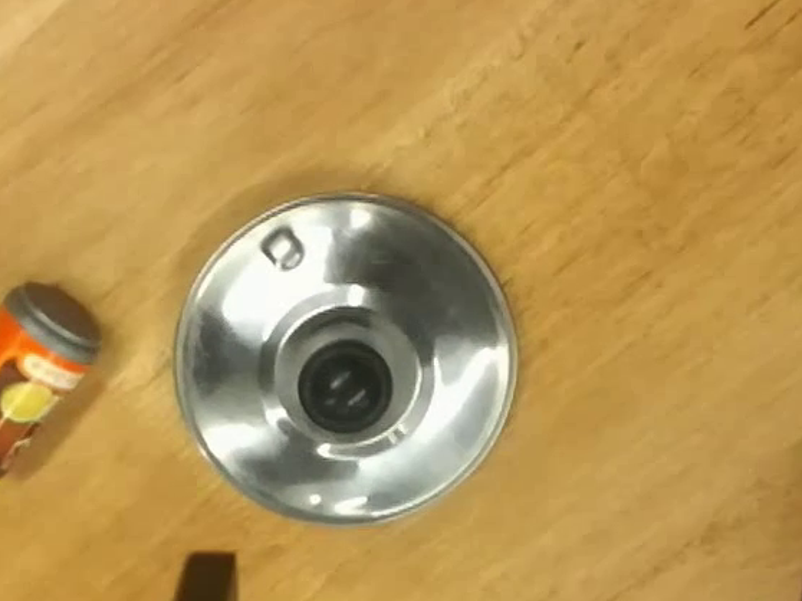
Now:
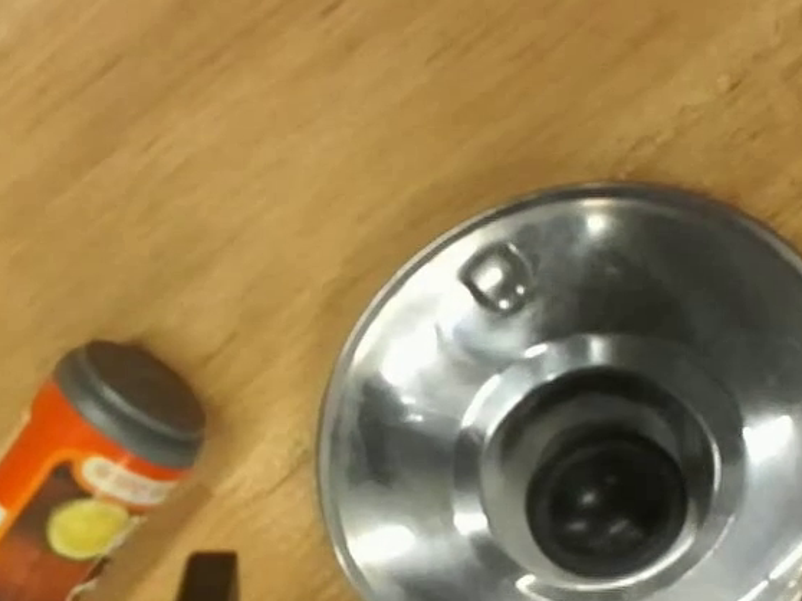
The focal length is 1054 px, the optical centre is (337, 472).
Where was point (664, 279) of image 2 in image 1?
[381, 252]
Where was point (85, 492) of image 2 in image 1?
[25, 378]
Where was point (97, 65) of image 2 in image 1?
[31, 106]
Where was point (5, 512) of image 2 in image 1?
out of view
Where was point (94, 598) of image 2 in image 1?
[27, 452]
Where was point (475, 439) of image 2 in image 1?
[271, 349]
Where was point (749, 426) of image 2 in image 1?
[437, 346]
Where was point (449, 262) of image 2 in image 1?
[254, 238]
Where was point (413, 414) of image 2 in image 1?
[234, 333]
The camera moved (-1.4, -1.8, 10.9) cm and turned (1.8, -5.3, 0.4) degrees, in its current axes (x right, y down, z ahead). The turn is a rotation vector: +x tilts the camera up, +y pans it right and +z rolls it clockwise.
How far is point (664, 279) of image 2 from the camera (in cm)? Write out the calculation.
Match in image 1: (381, 252)
Lens distortion: small
Without the rotation = (381, 252) rotated by (-1.8, 5.3, -0.4) degrees = (477, 284)
Parallax in x = 477 - 664 = -187 px
Pixels from centre = 477 - 337 = 140 px
Depth = (focal length * move right - pixels from centre * move ahead) / parallax = (1054 * (-1.4) - 140 * 10.9) / (-187) = (-1475.6 - 1526) / (-187) = -3001.6 / (-187) = 16.1 cm
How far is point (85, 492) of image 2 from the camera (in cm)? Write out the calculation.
Match in image 1: (25, 378)
Lens distortion: small
Without the rotation = (25, 378) rotated by (-1.8, 5.3, -0.4) degrees = (129, 415)
Parallax in y = 415 - 492 = -77 px
Pixels from centre = 415 - 472 = -57 px
Depth = (focal length * move down - pixels from centre * move ahead) / parallax = (1054 * (-1.8) - (-57) * 10.9) / (-77) = (-1897.2 - (-621.3)) / (-77) = -1275.9 / (-77) = 16.6 cm
